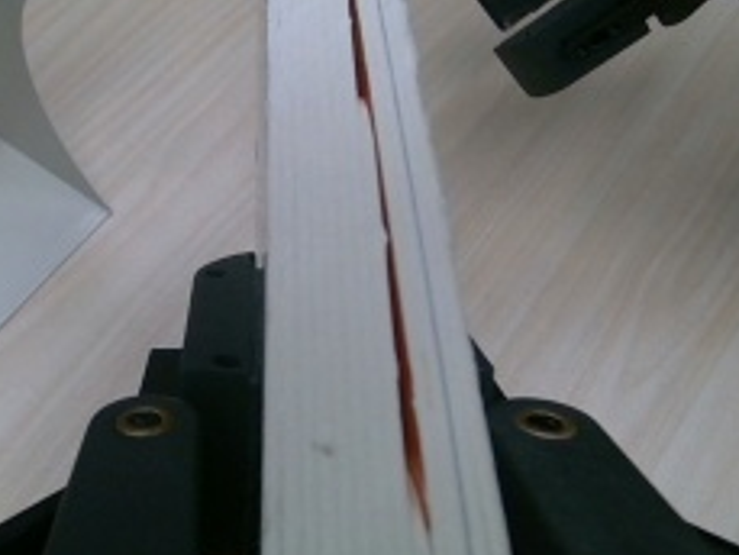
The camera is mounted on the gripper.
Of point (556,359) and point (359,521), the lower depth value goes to point (359,521).
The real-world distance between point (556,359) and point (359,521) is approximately 227 mm.
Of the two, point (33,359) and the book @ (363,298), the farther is point (33,359).
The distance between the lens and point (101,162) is 288 mm.
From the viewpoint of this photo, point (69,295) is 257 mm away.
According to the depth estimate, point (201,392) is 82 mm from the camera.
